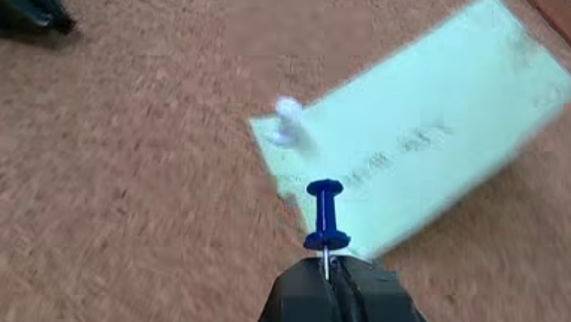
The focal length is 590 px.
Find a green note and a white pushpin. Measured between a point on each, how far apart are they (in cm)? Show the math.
Green note: pixel (411, 134), depth ≈ 16.2 cm
White pushpin: pixel (287, 129), depth ≈ 16.5 cm
Difference across the image ≈ 3.4 cm
Depth difference = 16.5 - 16.2 = 0.3 cm
Straight-line distance = sqrt(difference across the image^2 + depth difference^2) = sqrt(3.4^2 + 0.3^2) = 3.4 cm
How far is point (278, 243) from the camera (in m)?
0.15
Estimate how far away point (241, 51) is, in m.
0.18
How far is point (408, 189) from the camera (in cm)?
15.9
